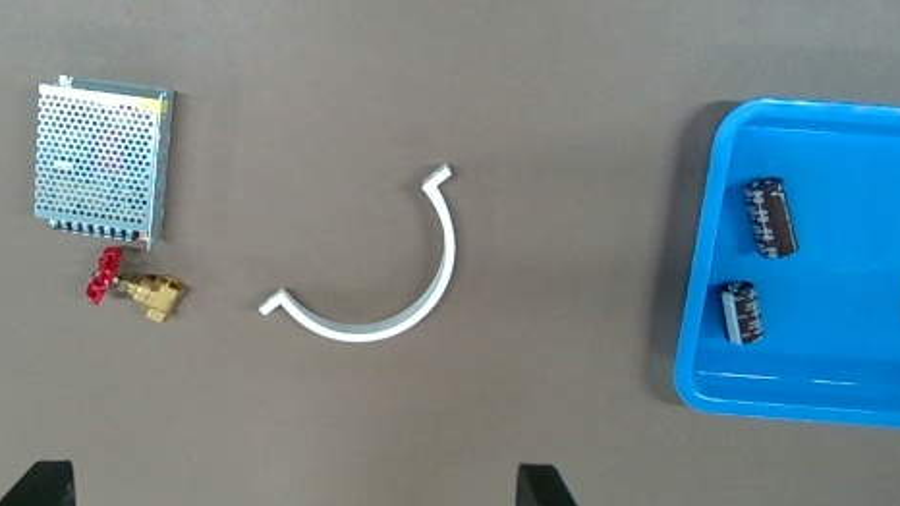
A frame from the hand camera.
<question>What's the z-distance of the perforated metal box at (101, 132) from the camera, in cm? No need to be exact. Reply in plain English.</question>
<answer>Close to 60cm.</answer>
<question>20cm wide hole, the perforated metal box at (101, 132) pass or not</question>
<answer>yes</answer>
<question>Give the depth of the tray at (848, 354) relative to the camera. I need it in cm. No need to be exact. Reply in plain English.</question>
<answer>Approximately 64cm.</answer>
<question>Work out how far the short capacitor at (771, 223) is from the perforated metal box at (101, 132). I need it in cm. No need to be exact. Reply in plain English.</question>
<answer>Close to 54cm.</answer>
